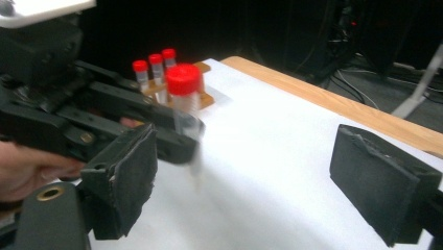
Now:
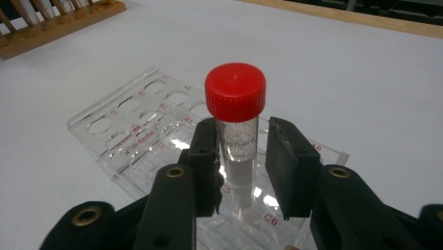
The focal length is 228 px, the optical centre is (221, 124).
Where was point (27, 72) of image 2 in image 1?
hidden
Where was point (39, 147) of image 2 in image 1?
out of view
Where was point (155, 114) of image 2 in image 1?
out of view
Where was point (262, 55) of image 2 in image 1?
hidden
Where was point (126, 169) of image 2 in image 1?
out of view
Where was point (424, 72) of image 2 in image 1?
out of view
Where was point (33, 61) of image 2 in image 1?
hidden
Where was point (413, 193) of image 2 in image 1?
out of view
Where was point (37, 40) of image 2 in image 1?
hidden
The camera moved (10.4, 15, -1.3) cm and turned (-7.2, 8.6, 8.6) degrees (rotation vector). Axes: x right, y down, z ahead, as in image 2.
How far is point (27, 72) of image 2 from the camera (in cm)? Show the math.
Same point in image 1: hidden, so can't triangulate
Estimated depth ≈ 33.7 cm
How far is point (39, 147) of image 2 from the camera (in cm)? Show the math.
Same point in image 1: out of view, so can't triangulate
Estimated depth ≈ 23.3 cm
